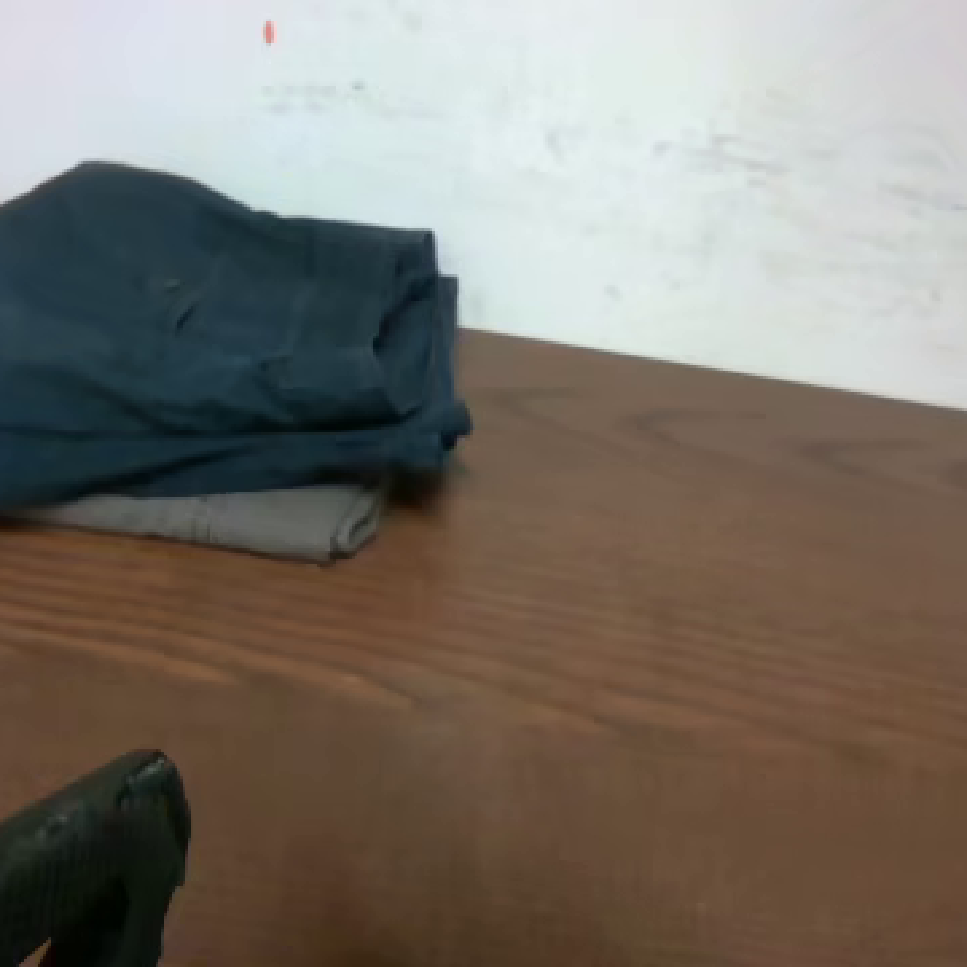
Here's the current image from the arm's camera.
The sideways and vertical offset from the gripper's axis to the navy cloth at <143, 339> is 210 millimetres left and 43 millimetres down.
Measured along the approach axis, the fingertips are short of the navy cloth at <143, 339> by 316 millimetres.
